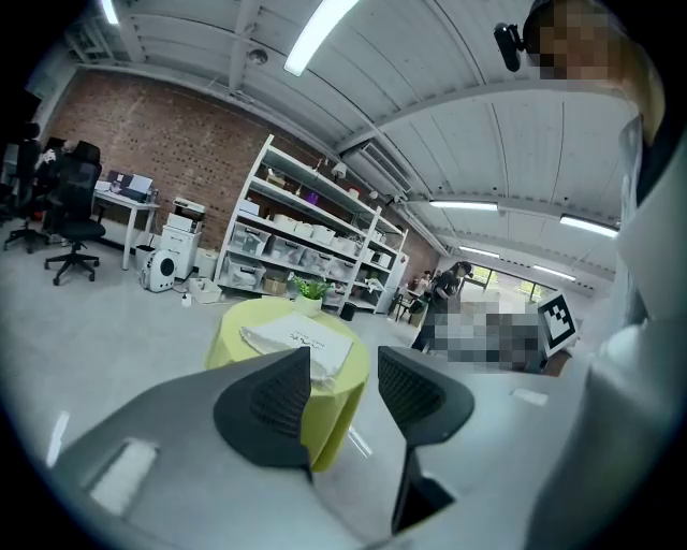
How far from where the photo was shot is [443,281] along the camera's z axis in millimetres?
2222

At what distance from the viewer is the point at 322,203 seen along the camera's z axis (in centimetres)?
269.9

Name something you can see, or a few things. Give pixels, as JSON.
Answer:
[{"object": "red brick wall", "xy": [162, 145]}]

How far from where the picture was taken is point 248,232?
1.634m

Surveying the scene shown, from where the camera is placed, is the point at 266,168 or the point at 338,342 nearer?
the point at 338,342

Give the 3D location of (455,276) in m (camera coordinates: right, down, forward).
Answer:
(1.631, 0.110, 2.180)

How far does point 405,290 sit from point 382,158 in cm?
291.2

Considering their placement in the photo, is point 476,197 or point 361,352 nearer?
point 361,352

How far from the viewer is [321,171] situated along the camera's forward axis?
8.435 ft

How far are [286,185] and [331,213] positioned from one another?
103.5cm

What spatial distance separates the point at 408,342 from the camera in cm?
253.9

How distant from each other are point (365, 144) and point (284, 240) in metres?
1.865

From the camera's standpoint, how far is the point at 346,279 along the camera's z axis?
2694mm

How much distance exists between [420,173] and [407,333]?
3.043 meters

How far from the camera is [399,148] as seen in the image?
2.171 m

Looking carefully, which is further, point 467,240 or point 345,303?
point 467,240

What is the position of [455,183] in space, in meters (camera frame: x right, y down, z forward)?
(1.917, -1.526, 2.361)

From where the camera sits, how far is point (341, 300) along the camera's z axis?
8.456ft
